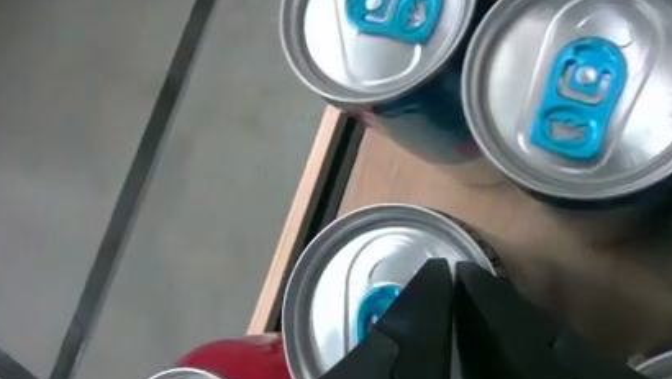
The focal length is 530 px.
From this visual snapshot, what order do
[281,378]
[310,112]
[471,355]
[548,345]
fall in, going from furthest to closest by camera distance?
1. [310,112]
2. [281,378]
3. [471,355]
4. [548,345]

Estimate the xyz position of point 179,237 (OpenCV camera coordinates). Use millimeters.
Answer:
(-414, 128, 1493)

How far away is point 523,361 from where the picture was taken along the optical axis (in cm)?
6.3

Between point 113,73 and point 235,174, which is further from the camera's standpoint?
point 113,73

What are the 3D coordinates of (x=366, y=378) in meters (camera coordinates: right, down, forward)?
(0.004, 0.021, 0.060)

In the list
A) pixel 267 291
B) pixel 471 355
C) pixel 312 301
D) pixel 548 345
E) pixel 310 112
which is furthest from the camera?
pixel 310 112

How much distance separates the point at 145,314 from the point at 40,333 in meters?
0.416

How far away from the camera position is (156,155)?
158.3 cm

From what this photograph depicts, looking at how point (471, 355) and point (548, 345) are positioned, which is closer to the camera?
point (548, 345)

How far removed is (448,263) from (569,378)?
45 millimetres

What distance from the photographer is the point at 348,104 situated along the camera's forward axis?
0.124m

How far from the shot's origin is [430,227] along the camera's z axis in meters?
0.113

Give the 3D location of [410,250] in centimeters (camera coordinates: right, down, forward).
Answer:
(1.6, 1.3, 11.4)

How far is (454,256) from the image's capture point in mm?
110

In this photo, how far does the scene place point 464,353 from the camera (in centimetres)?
9.0

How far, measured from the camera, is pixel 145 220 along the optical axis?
61.52 inches

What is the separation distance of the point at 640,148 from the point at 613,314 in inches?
5.47

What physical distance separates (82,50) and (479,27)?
1.940m

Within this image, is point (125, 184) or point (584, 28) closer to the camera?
point (584, 28)

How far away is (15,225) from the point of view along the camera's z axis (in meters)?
1.824

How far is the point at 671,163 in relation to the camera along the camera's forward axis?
0.296ft

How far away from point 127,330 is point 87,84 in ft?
2.571

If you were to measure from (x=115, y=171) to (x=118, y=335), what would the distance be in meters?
0.470
